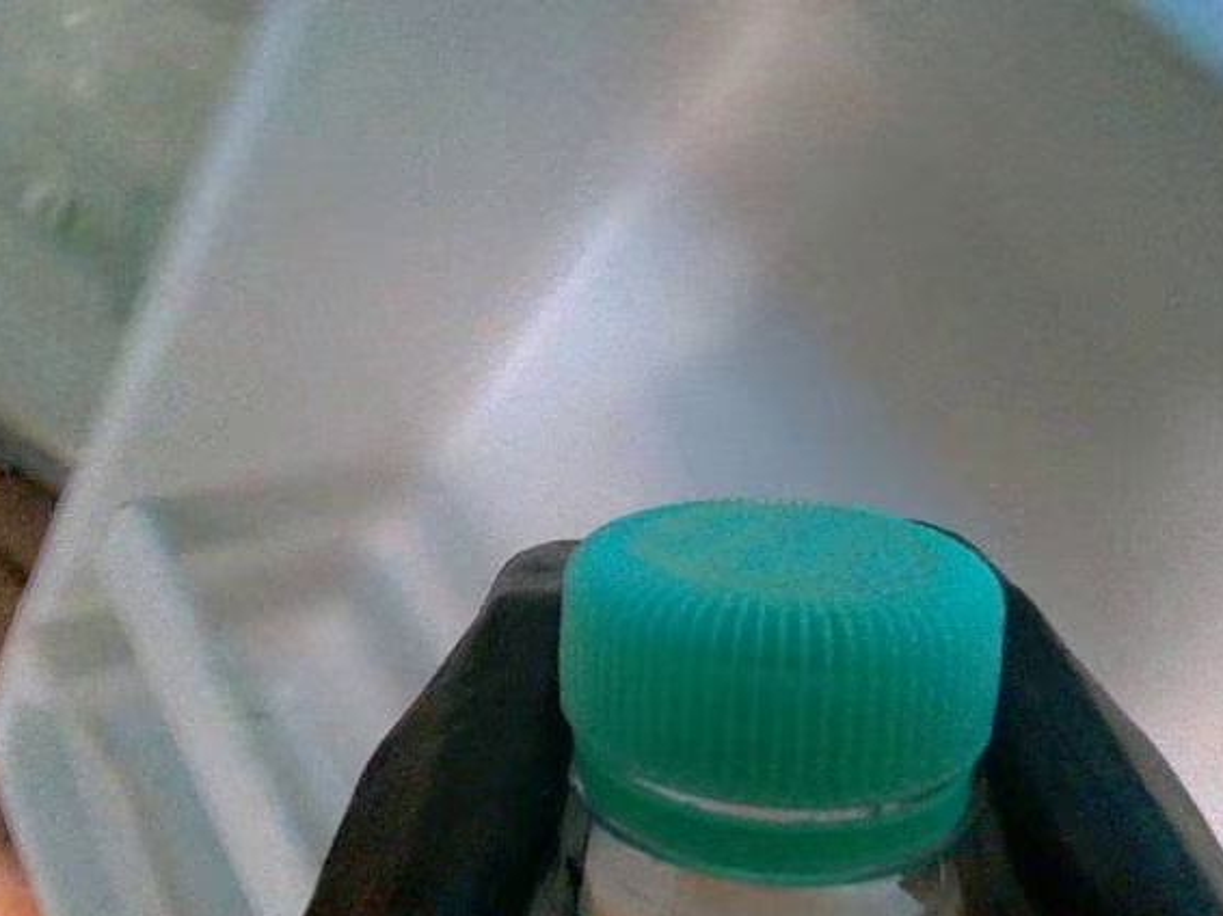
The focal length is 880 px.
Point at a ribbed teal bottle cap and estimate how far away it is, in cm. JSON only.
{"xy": [781, 668], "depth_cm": 5.5}
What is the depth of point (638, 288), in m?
0.193
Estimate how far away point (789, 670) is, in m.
0.055
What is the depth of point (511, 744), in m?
0.061
